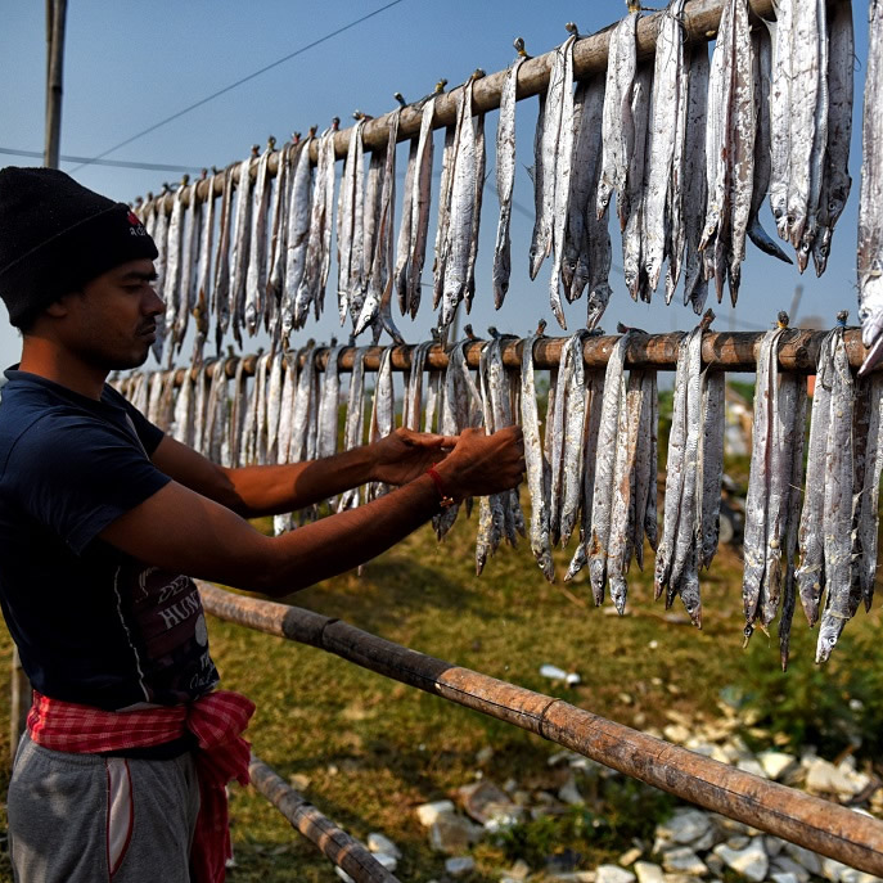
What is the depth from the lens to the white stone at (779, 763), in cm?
477.0
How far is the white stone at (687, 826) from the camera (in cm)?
423.4
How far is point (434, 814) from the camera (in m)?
4.305
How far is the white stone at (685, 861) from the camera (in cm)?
397.5
